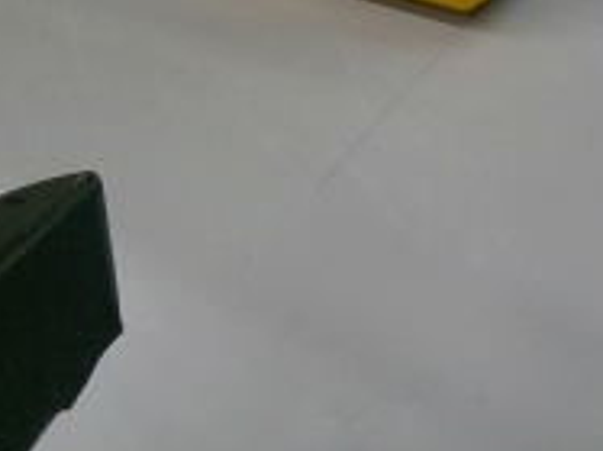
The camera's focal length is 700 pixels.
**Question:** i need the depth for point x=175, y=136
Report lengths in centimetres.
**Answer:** 21.8 centimetres

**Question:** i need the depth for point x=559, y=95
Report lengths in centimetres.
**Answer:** 22.0 centimetres

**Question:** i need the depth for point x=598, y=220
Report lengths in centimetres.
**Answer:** 18.0 centimetres

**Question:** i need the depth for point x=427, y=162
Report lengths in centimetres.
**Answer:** 20.2 centimetres

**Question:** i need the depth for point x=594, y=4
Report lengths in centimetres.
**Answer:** 26.0 centimetres

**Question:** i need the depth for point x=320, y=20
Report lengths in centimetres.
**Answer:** 26.1 centimetres

